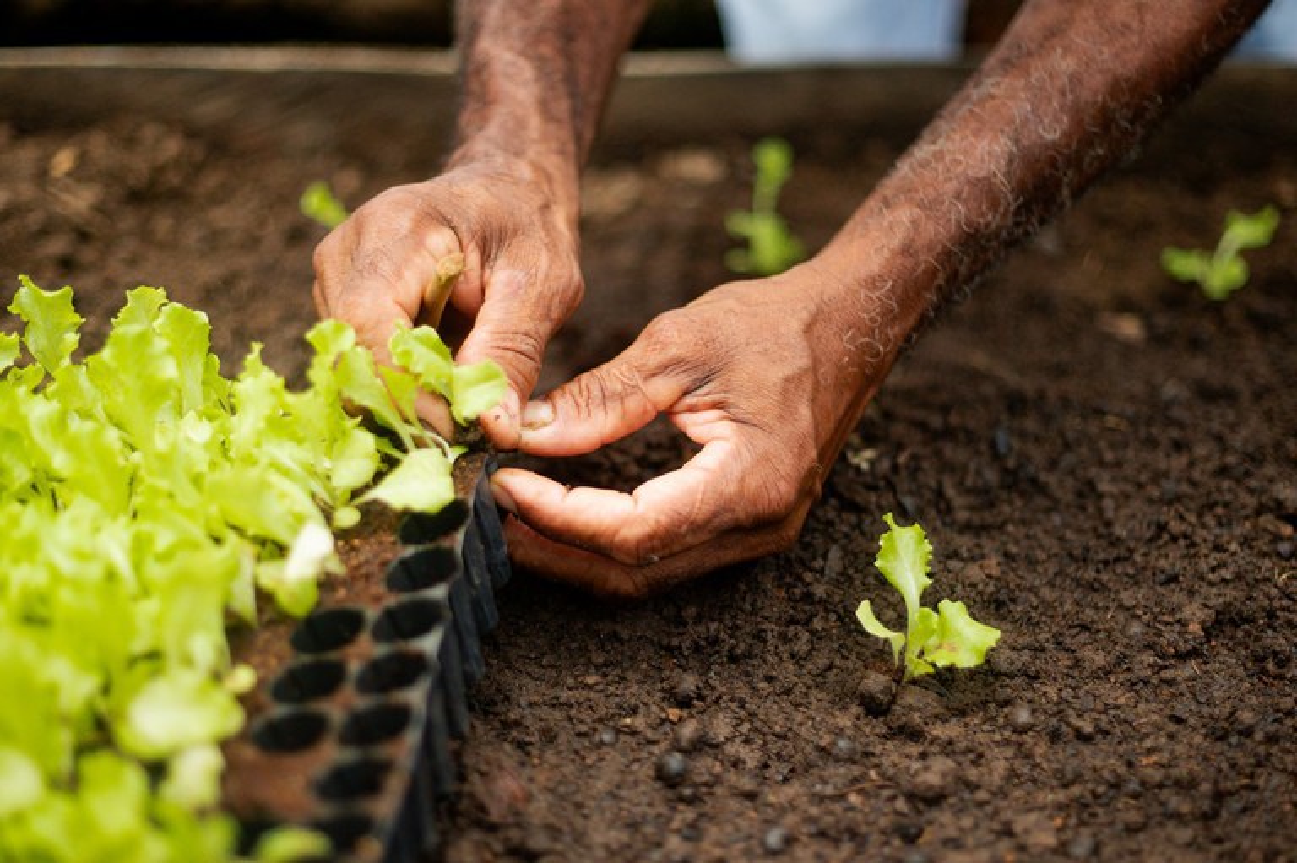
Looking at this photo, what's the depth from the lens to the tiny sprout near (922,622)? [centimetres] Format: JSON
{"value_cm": 55.9}
